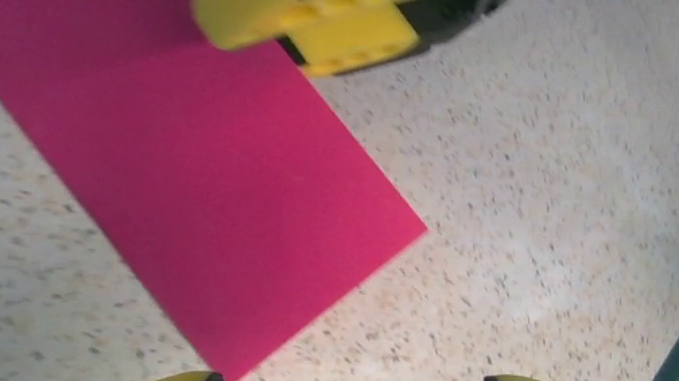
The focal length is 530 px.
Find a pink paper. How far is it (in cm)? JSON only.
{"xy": [243, 203], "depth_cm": 18.8}
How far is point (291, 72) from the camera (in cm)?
18.6
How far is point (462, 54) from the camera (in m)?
0.319
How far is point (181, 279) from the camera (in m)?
0.193
